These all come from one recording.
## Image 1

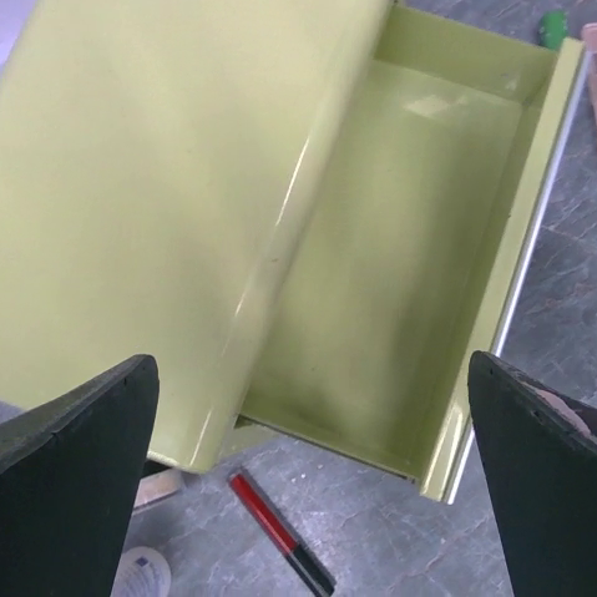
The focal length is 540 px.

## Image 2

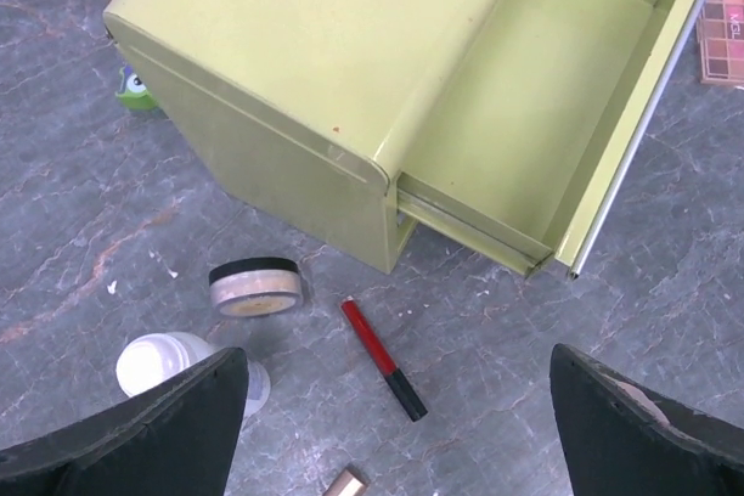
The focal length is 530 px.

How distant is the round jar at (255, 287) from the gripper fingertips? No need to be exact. 215 mm
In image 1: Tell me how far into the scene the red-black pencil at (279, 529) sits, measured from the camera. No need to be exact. 366 mm
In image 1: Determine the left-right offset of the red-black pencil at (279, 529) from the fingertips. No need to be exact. 24 mm left
